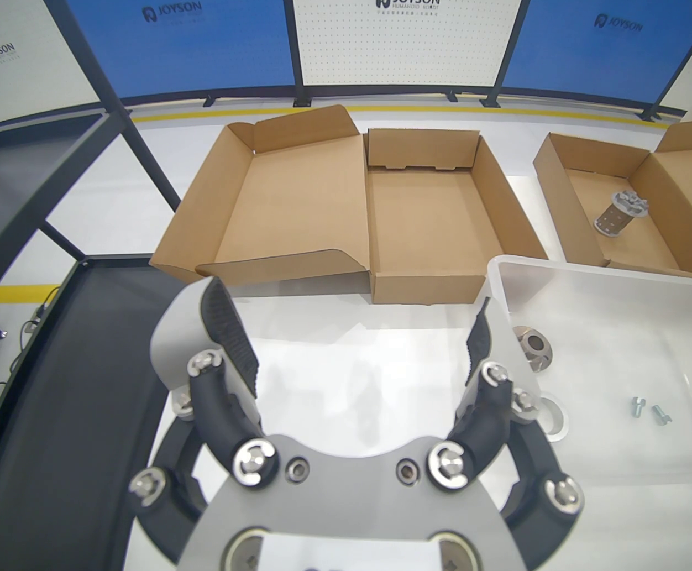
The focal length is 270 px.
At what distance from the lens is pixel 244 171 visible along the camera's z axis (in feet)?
1.487

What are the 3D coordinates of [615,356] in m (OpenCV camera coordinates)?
(0.336, 0.088, 0.312)

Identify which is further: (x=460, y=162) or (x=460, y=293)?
(x=460, y=162)

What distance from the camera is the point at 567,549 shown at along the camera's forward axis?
21.3cm

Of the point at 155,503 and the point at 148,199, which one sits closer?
the point at 155,503

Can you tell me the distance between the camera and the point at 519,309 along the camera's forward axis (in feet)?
1.124

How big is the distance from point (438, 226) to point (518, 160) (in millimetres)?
1330

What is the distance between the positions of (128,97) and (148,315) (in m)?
2.136

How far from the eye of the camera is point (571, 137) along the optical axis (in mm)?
479

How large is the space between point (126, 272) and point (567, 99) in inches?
97.73

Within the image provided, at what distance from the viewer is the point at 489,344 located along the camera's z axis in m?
0.095

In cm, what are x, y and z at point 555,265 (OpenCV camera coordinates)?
(22.6, -2.1, 28.1)

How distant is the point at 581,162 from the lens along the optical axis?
504mm

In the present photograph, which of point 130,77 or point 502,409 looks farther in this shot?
point 130,77

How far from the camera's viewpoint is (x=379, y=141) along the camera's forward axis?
476 millimetres

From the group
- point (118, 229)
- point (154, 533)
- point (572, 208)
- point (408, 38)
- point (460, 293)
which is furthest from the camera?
point (408, 38)

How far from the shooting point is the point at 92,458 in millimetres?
409

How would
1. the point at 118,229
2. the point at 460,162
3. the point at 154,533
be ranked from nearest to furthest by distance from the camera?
the point at 154,533, the point at 460,162, the point at 118,229

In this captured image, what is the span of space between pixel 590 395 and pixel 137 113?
9.158 feet

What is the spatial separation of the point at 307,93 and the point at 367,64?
43.8 cm

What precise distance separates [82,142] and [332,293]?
1.281ft

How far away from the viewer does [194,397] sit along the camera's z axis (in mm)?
77

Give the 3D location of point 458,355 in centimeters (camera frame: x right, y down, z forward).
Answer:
(13.5, 8.3, 31.6)
